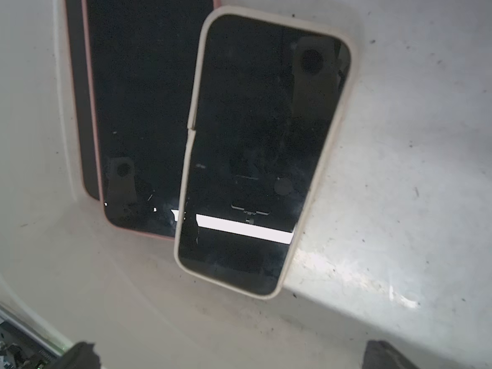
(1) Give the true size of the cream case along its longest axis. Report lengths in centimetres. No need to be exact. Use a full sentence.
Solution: The maximum extent of the cream case is roughly 16 centimeters.
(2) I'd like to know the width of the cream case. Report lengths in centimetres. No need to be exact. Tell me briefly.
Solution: In reality, the cream case is 8 centimeters wide.
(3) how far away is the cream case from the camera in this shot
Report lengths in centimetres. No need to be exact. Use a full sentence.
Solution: The distance between the camera and the cream case comes out to 16 centimeters.
